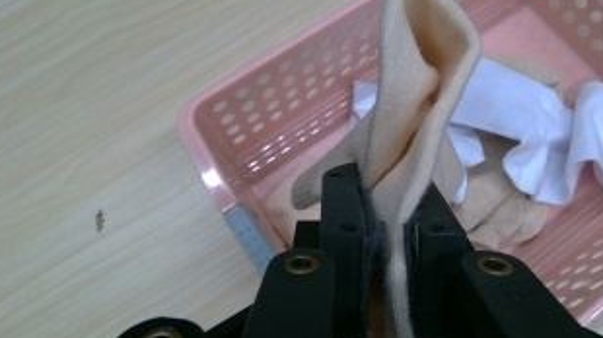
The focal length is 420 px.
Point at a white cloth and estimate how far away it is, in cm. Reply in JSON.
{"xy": [510, 105], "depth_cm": 27.1}
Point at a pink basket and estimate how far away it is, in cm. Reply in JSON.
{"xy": [265, 121], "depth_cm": 28.9}
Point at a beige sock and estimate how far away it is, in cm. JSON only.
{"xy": [397, 144], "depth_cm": 9.8}
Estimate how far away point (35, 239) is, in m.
0.294
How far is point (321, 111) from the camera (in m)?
0.315
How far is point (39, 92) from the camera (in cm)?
32.6
